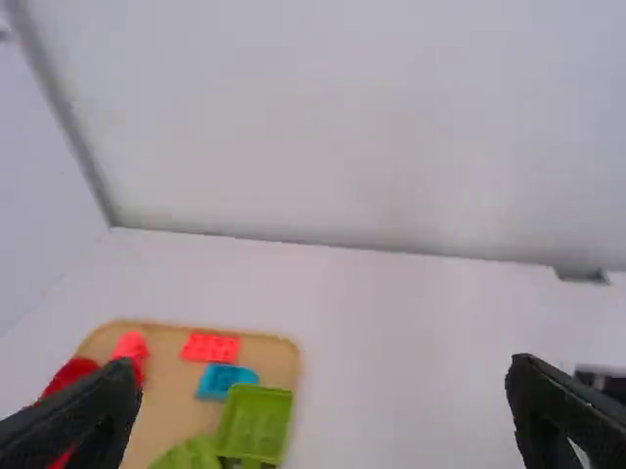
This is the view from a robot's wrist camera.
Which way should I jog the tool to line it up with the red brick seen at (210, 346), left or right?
Left.
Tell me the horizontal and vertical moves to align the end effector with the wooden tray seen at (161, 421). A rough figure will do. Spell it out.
Sixteen centimetres to the left, twenty-seven centimetres down.
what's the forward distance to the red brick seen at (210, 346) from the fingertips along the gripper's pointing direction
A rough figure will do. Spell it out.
Twenty-eight centimetres.
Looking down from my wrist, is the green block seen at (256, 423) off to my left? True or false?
True.
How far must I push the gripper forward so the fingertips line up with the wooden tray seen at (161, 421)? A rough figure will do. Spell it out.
Twenty centimetres.
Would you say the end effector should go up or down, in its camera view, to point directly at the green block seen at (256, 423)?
Down.
